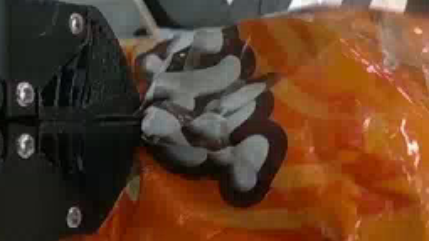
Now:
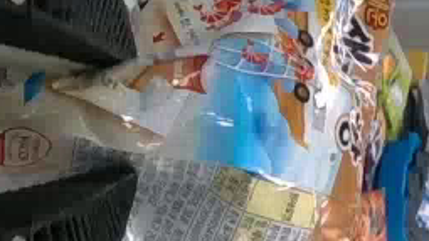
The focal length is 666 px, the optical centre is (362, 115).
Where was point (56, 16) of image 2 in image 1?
on the gripper
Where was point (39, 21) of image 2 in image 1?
on the gripper
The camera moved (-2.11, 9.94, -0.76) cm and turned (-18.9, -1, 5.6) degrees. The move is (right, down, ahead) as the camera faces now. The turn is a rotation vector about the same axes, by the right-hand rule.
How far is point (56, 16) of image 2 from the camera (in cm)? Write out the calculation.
Match in image 1: it moves with the camera, so can't triangulate
Depth by eye ≈ 14.4 cm
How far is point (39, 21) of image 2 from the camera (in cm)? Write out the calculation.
Match in image 1: it moves with the camera, so can't triangulate
Depth by eye ≈ 13.7 cm
